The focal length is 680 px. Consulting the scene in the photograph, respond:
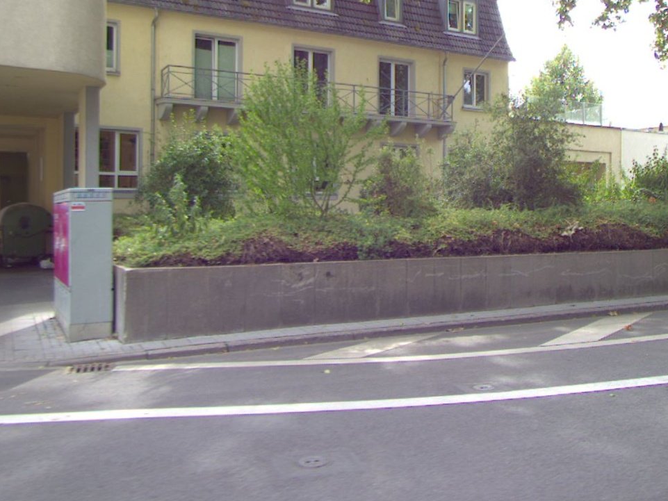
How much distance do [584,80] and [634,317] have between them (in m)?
39.1

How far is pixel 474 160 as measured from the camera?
16.3m

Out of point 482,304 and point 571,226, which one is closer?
point 482,304

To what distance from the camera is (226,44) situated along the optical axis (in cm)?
2356

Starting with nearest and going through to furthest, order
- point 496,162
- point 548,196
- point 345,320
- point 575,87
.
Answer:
point 345,320 → point 548,196 → point 496,162 → point 575,87

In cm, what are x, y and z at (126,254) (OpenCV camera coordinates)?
(-262, 4, 893)

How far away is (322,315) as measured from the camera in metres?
9.57

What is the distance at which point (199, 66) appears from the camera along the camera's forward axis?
2170 cm

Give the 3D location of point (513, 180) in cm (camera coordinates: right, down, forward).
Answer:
(360, -135, 1343)

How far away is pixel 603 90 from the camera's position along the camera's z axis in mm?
47247

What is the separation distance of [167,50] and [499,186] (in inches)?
522

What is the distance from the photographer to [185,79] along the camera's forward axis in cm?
2271

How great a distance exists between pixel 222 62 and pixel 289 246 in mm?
15728

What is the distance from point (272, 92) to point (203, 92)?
1235cm

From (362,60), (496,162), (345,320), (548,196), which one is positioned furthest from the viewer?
(362,60)

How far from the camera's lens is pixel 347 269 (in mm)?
9710

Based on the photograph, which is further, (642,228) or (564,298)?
(642,228)

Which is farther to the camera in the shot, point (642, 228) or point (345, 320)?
point (642, 228)

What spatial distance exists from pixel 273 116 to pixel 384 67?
20.9 metres

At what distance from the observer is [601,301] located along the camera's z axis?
11.3 metres

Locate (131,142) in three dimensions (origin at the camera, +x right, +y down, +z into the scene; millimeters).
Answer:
(-6483, -3362, 22406)

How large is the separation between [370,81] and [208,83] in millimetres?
6213

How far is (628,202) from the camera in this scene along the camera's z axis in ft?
45.3
